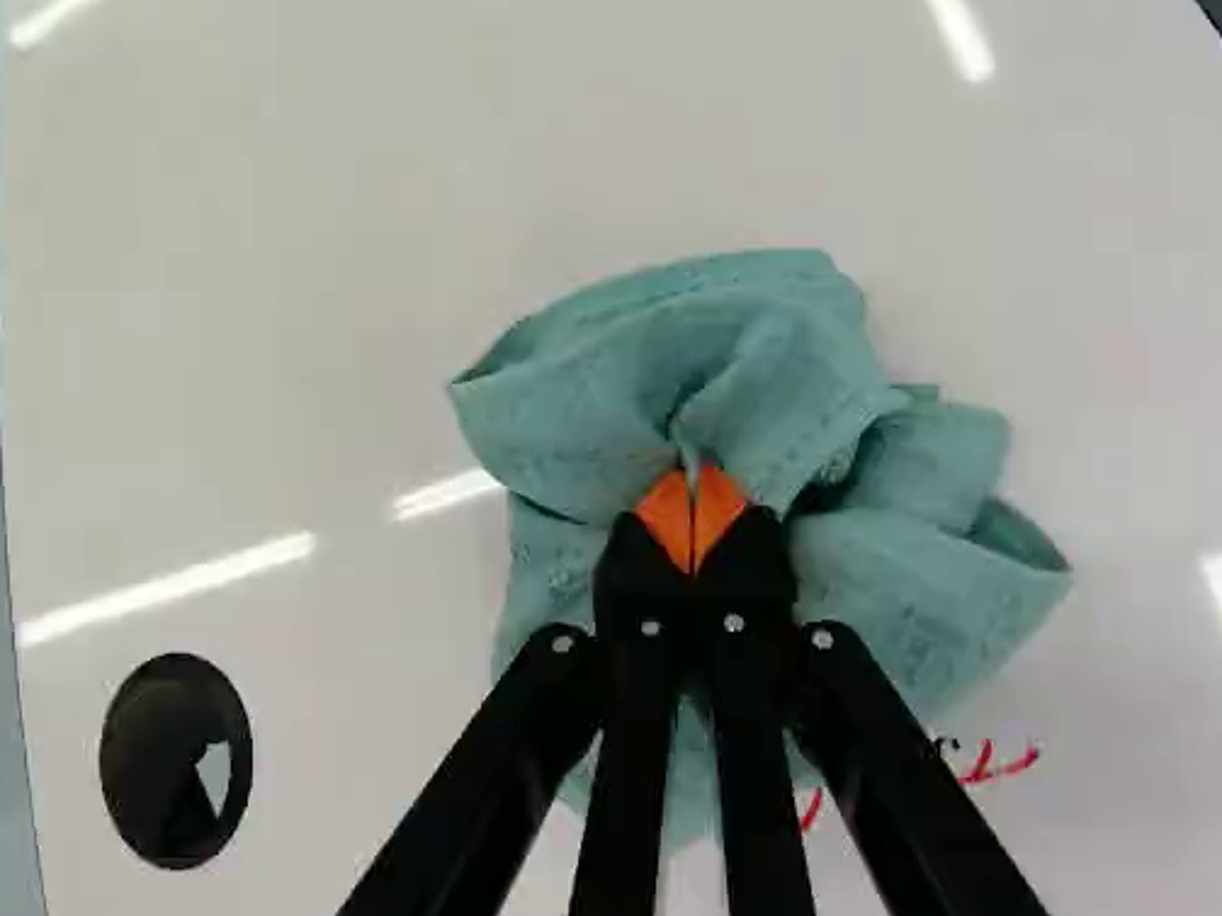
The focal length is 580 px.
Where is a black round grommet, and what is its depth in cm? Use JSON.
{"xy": [176, 761], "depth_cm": 23.7}
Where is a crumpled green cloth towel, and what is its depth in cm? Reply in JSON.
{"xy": [739, 358], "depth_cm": 17.4}
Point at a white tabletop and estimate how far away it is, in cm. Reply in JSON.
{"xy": [377, 105], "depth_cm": 27.7}
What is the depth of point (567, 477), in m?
0.178
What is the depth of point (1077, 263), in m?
0.206
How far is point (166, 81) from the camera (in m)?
0.308
